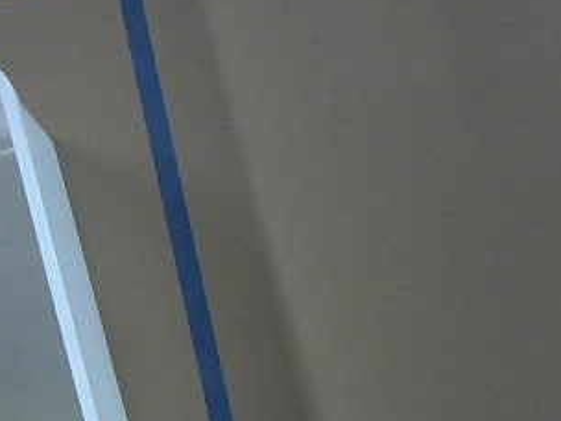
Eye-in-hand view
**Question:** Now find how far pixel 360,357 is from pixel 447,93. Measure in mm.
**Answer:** Roughly 121mm.

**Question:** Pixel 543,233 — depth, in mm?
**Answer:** 380mm from the camera.

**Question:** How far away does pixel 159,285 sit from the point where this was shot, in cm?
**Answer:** Its depth is about 36.9cm.

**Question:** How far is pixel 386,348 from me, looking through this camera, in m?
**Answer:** It's about 0.374m away.

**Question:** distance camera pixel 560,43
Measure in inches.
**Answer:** Somewhere near 15.1in.

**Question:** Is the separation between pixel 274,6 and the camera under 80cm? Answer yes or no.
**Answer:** yes

